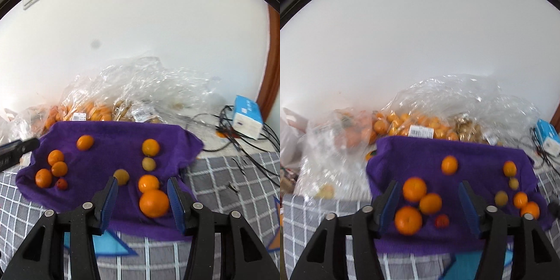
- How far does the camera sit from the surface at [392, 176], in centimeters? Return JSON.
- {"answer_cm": 22.5}
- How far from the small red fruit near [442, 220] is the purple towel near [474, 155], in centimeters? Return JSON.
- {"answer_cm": 16.3}
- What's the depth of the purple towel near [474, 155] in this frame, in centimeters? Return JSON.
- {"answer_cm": 27.3}
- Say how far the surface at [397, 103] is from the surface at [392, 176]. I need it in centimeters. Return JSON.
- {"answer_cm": 16.6}
